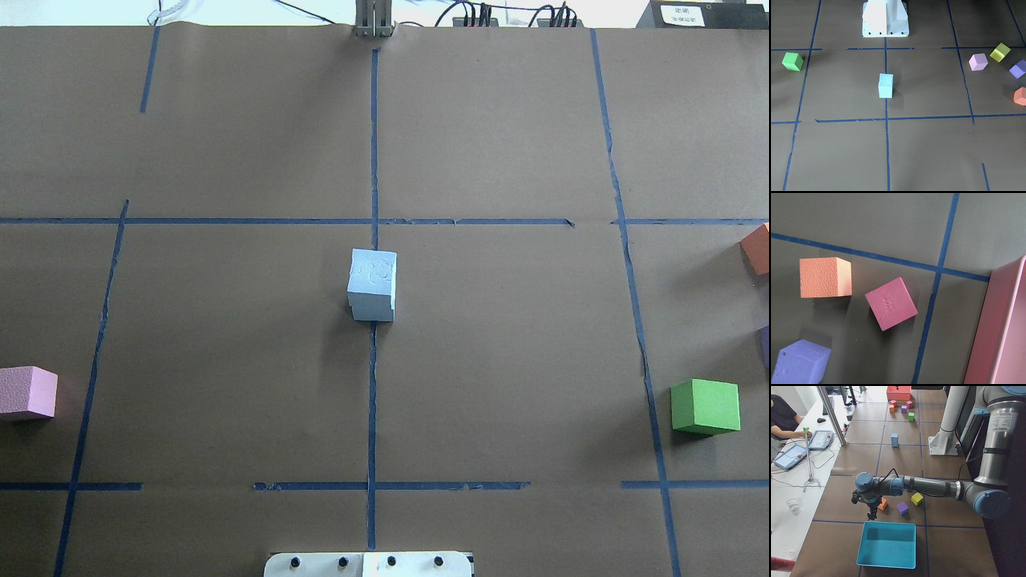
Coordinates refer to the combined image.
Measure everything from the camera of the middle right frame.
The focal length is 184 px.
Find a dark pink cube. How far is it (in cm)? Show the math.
Position in the image: (891, 304)
Endpoints: (882, 285), (900, 322)
Span in the image = √((900 − 882)² + (322 − 285)²) = 41 px
Actual span ≈ 6.0 cm
Distance from the camera = focal length × actual span ÷ span in the image = 184 × 6.0 ÷ 41 = 26.9 cm
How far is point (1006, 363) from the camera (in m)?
0.315
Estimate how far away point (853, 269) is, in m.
0.336
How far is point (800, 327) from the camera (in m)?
0.345
